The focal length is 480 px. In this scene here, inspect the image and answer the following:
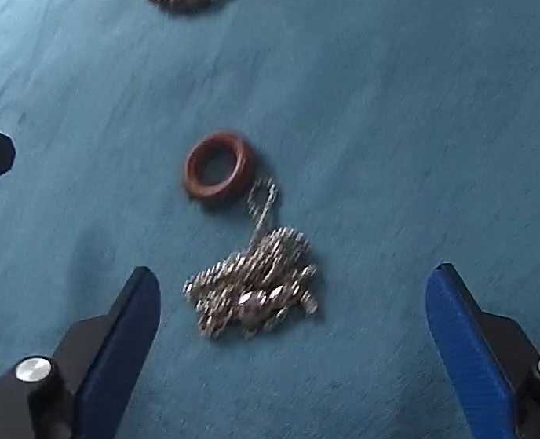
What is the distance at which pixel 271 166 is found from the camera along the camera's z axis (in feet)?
0.570

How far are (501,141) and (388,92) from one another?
1.79 inches

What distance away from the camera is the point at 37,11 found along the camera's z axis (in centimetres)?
31.9

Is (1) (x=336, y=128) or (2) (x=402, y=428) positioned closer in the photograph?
(2) (x=402, y=428)

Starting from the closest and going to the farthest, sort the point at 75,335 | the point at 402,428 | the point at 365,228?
1. the point at 75,335
2. the point at 402,428
3. the point at 365,228

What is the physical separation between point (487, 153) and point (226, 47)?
125mm

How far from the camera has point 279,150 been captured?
17.5 cm

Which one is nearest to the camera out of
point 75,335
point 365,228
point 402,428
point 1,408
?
point 1,408

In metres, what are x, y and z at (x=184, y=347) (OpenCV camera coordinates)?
(-0.030, 0.045, 0.162)

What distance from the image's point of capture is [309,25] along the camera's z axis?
0.626 ft

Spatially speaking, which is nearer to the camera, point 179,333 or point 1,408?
point 1,408

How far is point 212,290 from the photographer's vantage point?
16.0cm

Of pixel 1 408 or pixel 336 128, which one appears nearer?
pixel 1 408

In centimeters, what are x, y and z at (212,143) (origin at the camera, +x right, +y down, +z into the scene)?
(-2.2, -2.9, 18.2)

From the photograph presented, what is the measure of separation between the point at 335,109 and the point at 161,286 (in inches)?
3.59

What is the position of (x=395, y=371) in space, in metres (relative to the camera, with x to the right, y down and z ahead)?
(0.035, 0.044, 0.130)

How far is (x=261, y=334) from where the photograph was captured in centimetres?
15.2

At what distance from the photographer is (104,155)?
0.708ft

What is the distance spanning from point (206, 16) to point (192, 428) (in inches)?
7.31

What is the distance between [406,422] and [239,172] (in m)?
0.100

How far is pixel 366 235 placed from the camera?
0.489 ft

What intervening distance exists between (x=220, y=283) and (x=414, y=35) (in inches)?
4.53

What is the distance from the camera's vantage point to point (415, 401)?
12.5 centimetres
